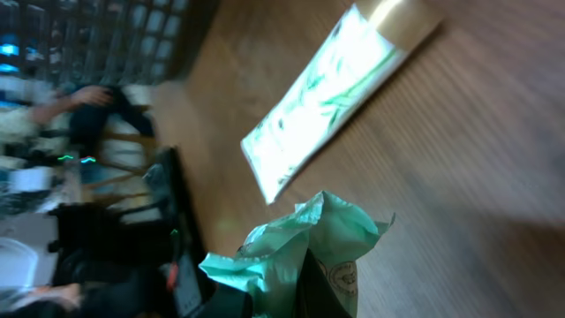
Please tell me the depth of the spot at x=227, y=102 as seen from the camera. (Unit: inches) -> 14.5 inches
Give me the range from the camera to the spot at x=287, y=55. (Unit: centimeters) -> 28.6 centimeters
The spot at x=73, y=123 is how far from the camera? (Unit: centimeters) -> 144.7 centimeters
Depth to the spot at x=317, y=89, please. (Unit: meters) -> 0.203 meters
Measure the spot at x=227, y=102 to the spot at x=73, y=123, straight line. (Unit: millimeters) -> 1465 millimeters
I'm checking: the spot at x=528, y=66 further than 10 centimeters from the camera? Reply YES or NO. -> YES
